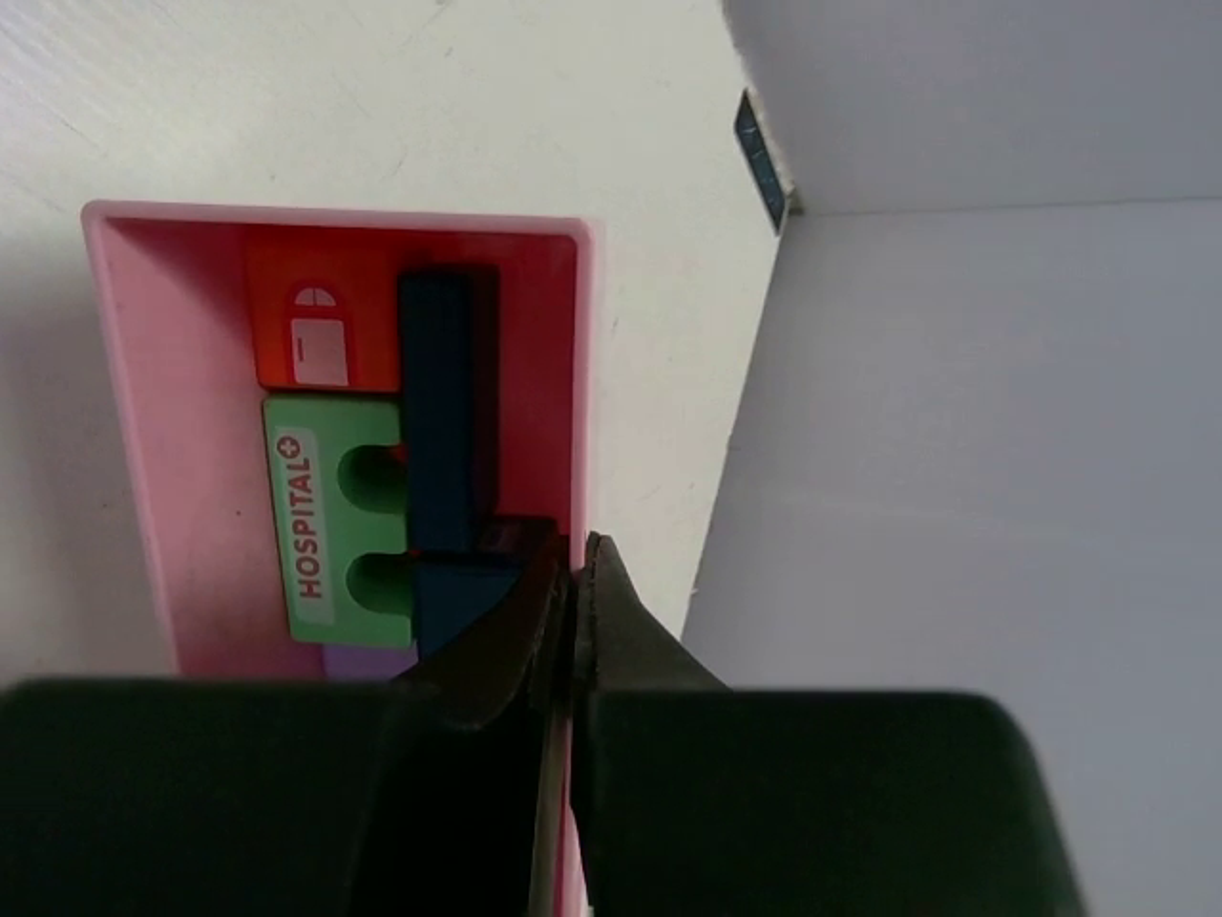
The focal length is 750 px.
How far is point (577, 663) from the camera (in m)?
0.086
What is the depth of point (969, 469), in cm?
49.3
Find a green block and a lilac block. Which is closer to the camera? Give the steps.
Green block: pixel (337, 472), depth ≈ 14.8 cm
Lilac block: pixel (350, 663), depth ≈ 17.0 cm
Comparison: 14.8 < 17.0
Closer to the camera: green block
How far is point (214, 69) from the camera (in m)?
0.182
